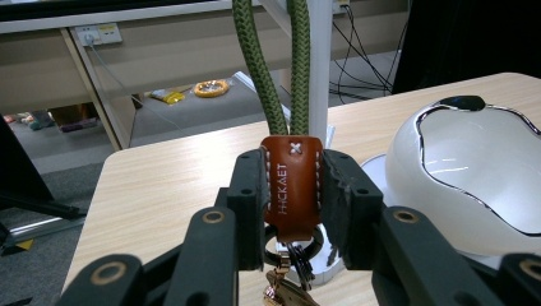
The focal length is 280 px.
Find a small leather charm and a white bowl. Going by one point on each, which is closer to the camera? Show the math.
Small leather charm: pixel (294, 152), depth ≈ 9.0 cm
White bowl: pixel (462, 162), depth ≈ 27.0 cm
Comparison: 9.0 < 27.0
Answer: small leather charm
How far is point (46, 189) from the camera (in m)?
1.07
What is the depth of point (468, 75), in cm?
124.1
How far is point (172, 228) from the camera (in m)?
0.29
